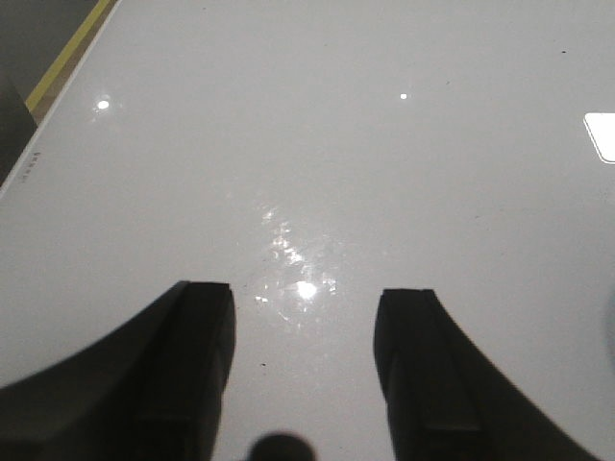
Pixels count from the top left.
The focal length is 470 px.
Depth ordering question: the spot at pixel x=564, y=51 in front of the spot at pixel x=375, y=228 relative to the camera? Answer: No.
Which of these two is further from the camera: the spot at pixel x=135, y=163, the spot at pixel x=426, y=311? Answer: The spot at pixel x=135, y=163.
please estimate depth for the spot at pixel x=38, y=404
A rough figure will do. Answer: Approximately 7 centimeters.
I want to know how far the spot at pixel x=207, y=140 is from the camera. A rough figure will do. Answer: Approximately 52 centimeters.
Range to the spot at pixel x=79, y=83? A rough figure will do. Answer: Approximately 60 centimeters.
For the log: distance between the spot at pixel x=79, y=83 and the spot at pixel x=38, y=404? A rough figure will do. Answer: Approximately 62 centimeters.
